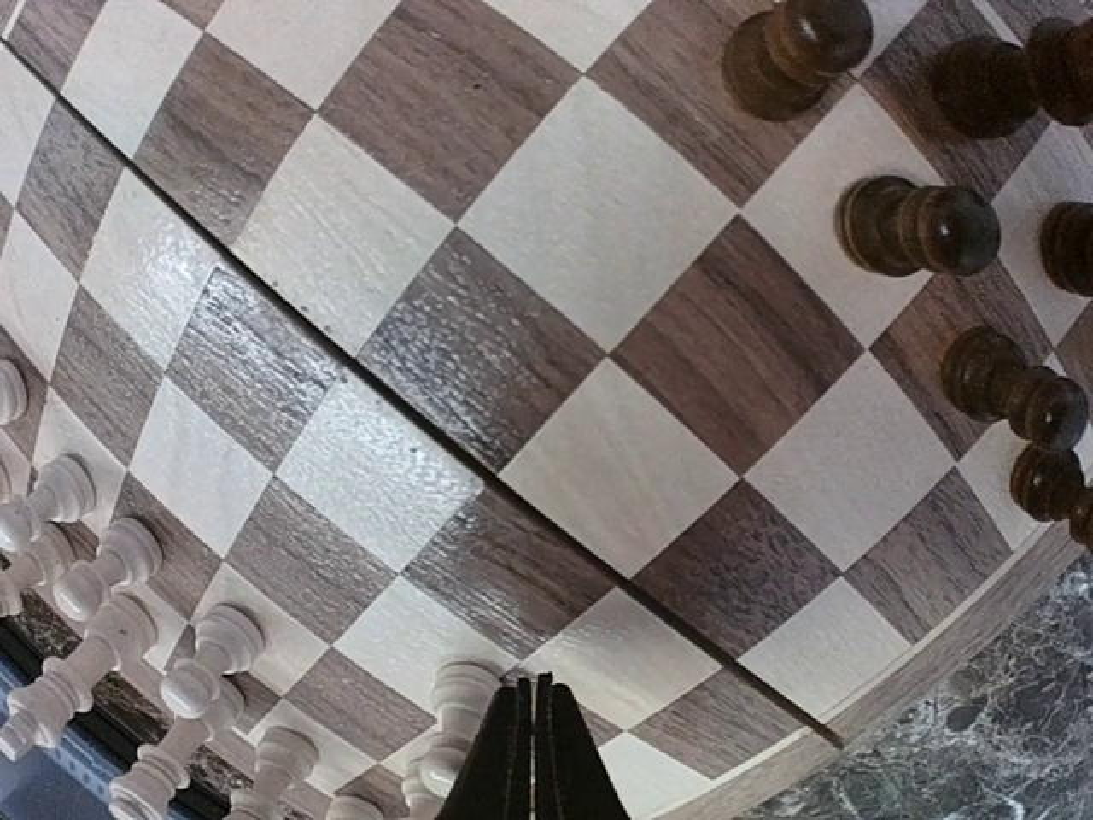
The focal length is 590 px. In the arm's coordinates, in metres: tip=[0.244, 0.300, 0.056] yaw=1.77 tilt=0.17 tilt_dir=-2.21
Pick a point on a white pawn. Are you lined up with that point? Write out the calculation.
White pawn: pixel (229, 639)
Where the gripper would land: (542, 648)
Gap right in the picture ≈ -0.069 m
Gap up in the picture ≈ -0.004 m
Picture right, in the arm's axes = (cos(yaw), sin(yaw)) = (cos(1.77), sin(1.77)) = (-0.198, 0.980)
Picture up, in the arm's axes = (-sin(yaw), cos(yaw)) = (-0.980, -0.198)
Move = gap right · picture right + gap up · picture up = -0.069 · (-0.198, 0.980) + (-0.004) · (-0.980, -0.198) = (0.018, -0.067) m
Goal = tip + move = (0.244, 0.300) + (0.018, -0.067) = (0.262, 0.233) m
Length of the move = √(0.018² + (-0.067)²) = 0.069 m
Lined up (within 0.02 m)? 0.069 ≥ 0.02, so no
